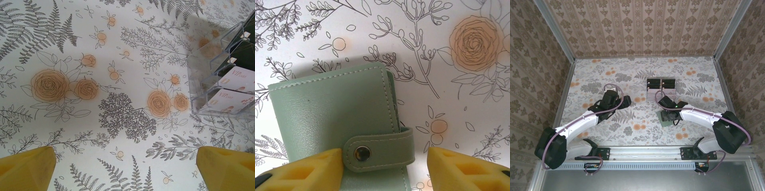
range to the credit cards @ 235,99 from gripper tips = 22cm
